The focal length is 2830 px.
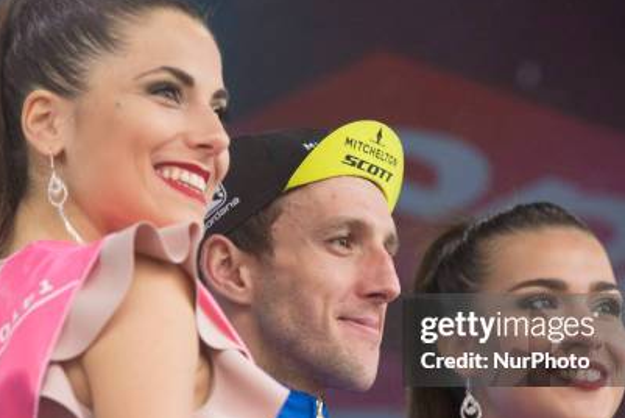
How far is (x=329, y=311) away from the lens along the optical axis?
4713 mm

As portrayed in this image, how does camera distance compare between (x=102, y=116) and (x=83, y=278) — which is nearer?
(x=83, y=278)

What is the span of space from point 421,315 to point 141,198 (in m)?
1.88

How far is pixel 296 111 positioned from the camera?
197 inches

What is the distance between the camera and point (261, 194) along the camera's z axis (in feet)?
15.9

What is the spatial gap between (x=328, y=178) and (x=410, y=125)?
0.38m

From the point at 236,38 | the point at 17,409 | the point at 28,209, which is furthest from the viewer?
the point at 236,38

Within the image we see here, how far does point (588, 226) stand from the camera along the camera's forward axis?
17.4ft

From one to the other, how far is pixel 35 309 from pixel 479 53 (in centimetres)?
261

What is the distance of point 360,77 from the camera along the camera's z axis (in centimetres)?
516

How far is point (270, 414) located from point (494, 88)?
2429mm

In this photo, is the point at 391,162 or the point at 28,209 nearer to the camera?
the point at 28,209

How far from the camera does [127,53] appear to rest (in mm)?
3449

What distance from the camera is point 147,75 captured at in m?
3.44

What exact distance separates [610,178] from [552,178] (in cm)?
13

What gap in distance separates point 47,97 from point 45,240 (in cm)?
34

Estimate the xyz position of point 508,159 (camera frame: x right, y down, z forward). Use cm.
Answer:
(37, -9, 531)

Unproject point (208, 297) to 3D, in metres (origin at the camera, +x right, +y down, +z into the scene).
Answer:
(-0.11, 0.09, 2.98)

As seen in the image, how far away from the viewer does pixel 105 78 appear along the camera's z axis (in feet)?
11.2

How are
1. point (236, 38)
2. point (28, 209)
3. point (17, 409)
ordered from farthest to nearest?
point (236, 38), point (28, 209), point (17, 409)

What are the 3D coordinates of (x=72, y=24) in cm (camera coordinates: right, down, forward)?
(-30, -23, 348)

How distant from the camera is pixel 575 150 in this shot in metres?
5.39

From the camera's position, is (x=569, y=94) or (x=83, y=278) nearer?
(x=83, y=278)
